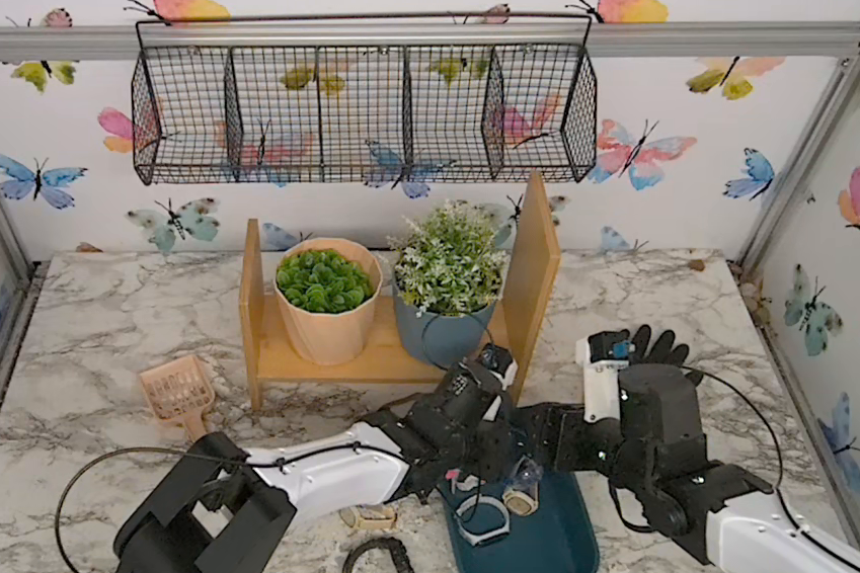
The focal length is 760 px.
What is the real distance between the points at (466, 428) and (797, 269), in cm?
70.4
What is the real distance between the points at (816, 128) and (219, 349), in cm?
88.7
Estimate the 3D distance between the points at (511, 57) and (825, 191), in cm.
51.2
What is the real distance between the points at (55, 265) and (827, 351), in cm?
117.3
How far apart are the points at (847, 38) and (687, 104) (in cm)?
18.9
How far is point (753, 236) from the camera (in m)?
1.21
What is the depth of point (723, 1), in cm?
94.4
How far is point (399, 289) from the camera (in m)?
0.94
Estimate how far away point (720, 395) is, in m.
1.07
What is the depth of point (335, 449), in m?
0.65
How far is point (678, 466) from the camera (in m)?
0.67
